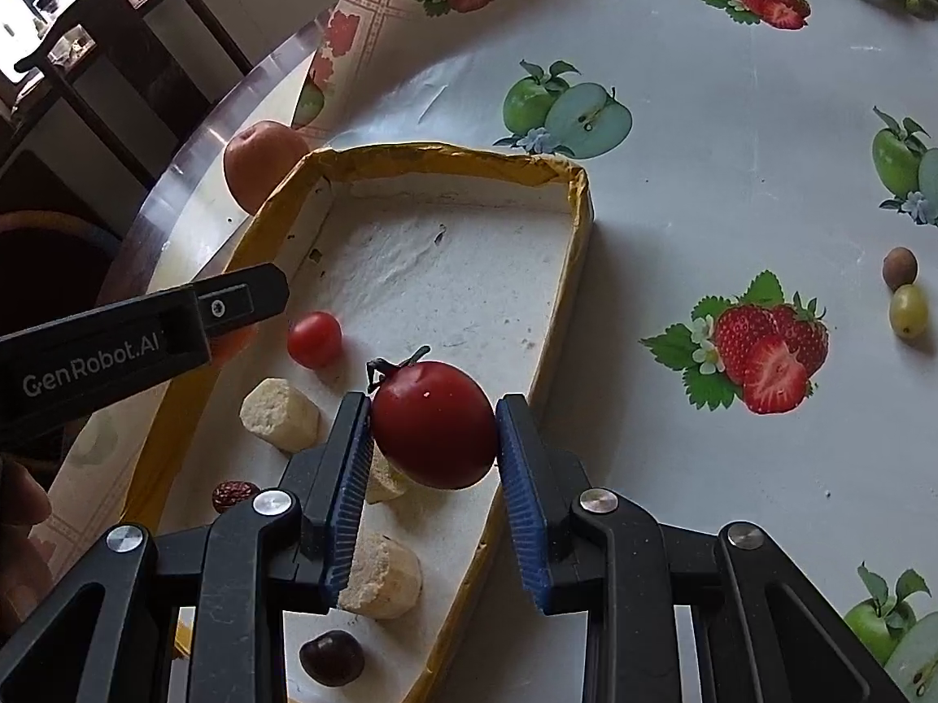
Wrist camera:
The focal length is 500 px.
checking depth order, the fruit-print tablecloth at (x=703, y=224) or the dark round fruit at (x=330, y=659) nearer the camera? The dark round fruit
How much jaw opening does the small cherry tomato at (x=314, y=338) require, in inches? Approximately 1.2 inches
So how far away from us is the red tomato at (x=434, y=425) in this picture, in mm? Approximately 108 millimeters
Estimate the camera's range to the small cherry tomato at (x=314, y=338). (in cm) Approximately 26.4 centimeters
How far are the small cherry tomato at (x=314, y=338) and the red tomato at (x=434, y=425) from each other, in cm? Approximately 16.8 centimeters
